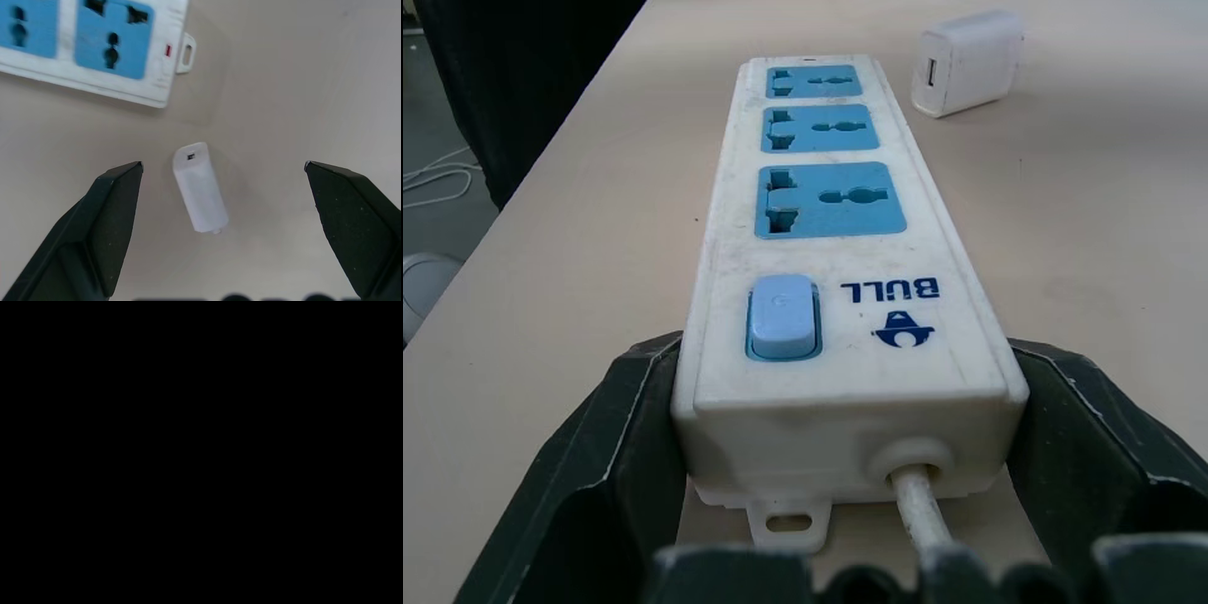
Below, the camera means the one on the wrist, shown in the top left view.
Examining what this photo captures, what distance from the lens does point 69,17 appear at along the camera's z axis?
0.11 m

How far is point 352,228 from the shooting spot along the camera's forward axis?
7.3cm

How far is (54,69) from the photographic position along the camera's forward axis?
120mm

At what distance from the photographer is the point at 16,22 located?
11.1 centimetres

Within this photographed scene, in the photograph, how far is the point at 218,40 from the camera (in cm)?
13.8

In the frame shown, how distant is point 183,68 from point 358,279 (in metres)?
0.12

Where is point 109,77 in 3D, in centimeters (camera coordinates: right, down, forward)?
(-4.6, -3.7, 12.2)

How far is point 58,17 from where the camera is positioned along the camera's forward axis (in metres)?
0.11

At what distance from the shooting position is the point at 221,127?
0.525ft

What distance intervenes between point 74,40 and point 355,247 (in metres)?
0.14

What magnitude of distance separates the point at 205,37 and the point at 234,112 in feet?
0.16

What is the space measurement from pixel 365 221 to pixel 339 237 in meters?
0.02

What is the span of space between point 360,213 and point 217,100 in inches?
4.05

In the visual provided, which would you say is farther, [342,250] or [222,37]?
[222,37]

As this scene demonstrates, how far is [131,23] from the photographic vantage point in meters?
0.11

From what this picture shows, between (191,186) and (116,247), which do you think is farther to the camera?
(191,186)

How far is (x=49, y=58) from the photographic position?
0.12 metres

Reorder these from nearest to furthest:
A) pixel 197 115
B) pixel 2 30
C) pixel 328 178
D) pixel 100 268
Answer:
pixel 100 268 → pixel 328 178 → pixel 2 30 → pixel 197 115

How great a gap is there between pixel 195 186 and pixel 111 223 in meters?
0.09

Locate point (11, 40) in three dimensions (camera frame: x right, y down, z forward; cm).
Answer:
(-8.9, -5.2, 11.4)

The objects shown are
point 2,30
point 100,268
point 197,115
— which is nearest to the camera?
point 100,268

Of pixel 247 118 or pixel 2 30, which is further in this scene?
pixel 247 118

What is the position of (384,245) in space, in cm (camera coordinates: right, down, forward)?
(4.6, 2.4, 6.1)
